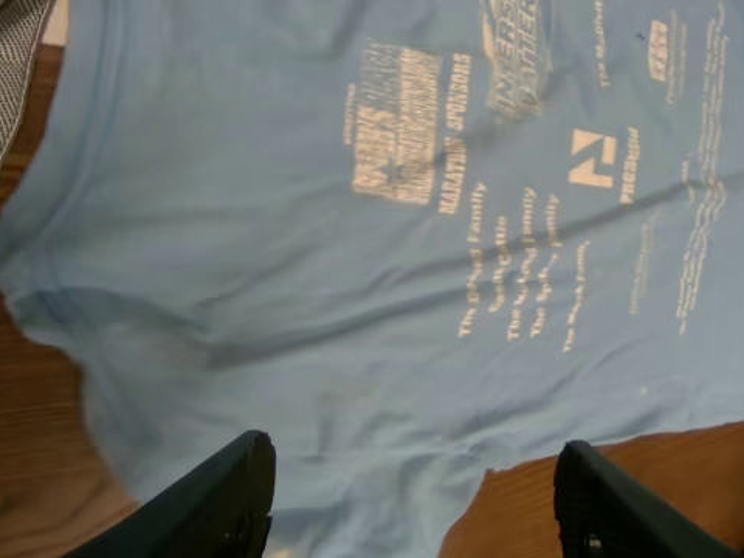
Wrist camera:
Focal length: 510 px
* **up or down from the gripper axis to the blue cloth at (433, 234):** Down.
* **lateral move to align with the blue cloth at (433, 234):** 0.9 cm to the right.
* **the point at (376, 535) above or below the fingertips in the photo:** Below.
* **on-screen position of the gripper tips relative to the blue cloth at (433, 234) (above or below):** Below.
